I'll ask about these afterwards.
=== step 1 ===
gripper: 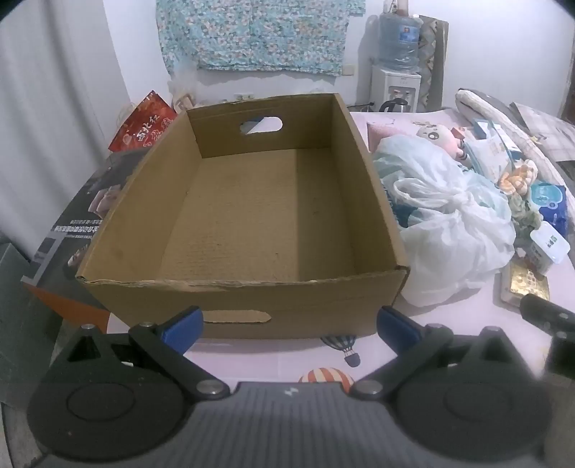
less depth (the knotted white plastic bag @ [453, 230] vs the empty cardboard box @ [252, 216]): the knotted white plastic bag
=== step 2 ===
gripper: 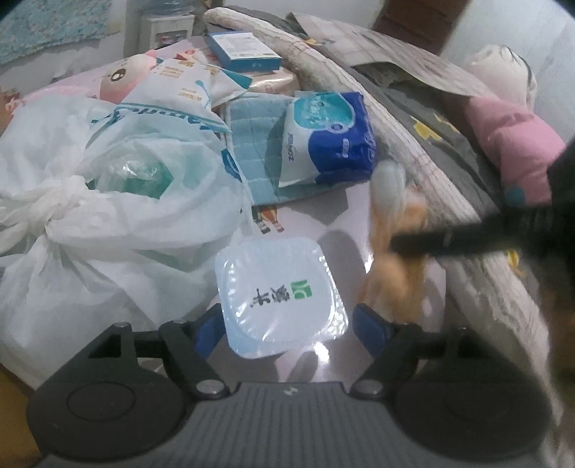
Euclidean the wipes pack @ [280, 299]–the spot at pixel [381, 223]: 10.2 centimeters
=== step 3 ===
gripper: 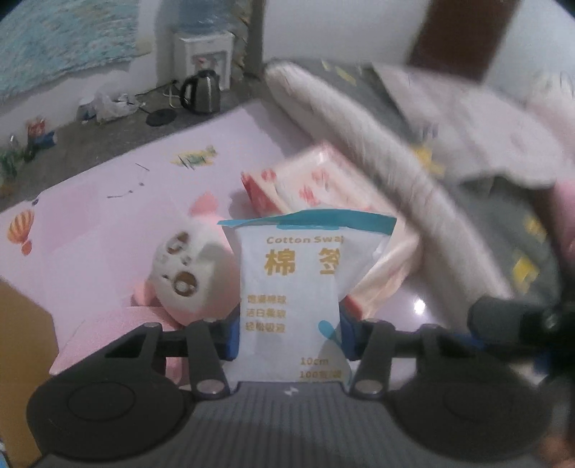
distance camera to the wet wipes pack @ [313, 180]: 24.6 centimeters
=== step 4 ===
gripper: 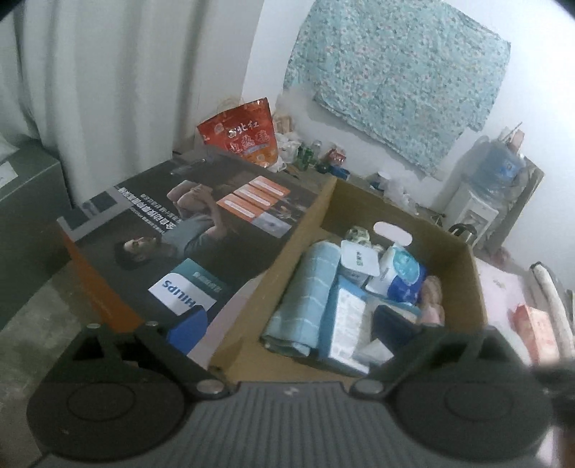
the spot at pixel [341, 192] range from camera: 47.3 centimeters
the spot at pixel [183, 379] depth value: 6.0 centimeters
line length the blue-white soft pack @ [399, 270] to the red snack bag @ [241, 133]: 124.3 centimeters
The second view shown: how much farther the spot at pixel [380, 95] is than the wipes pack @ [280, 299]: 22.2 centimeters
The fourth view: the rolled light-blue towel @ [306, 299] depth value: 32.7 centimeters
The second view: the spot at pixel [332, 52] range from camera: 40.8 centimeters
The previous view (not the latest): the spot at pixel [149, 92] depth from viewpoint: 121.5 centimeters
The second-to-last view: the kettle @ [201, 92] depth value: 105.4 centimeters
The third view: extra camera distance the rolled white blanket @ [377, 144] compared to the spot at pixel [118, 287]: 5.2 centimeters
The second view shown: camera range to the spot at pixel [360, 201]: 28.4 centimeters
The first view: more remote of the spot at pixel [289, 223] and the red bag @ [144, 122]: the red bag @ [144, 122]
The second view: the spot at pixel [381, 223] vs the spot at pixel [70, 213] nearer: the spot at pixel [70, 213]
